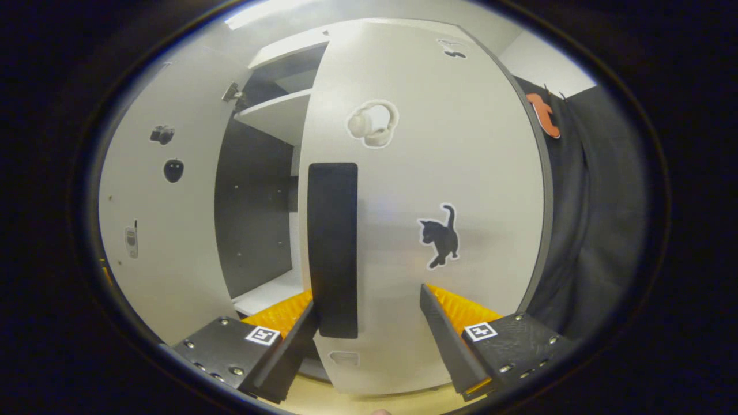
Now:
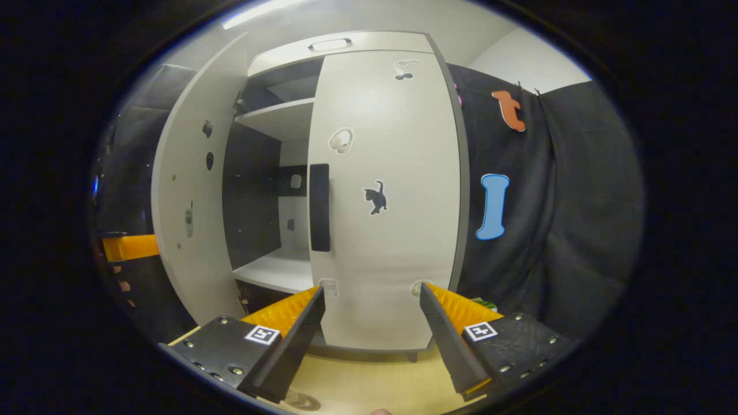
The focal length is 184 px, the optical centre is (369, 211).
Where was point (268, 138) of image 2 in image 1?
[276, 141]
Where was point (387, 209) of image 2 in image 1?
[450, 247]
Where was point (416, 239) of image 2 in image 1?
[485, 289]
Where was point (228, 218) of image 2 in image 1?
[221, 240]
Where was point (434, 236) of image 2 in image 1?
[508, 281]
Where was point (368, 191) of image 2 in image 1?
[420, 218]
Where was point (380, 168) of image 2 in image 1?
[440, 177]
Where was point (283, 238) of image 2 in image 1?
[295, 260]
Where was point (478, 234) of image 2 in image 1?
hidden
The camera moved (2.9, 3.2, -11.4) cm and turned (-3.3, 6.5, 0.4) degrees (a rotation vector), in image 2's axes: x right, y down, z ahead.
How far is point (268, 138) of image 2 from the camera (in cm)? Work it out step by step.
Match in image 1: (276, 141)
Lens distortion: too large to triangulate
Estimated depth ≈ 49.5 cm
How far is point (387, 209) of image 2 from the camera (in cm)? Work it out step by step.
Match in image 1: (450, 247)
Lens distortion: too large to triangulate
Estimated depth ≈ 27.5 cm
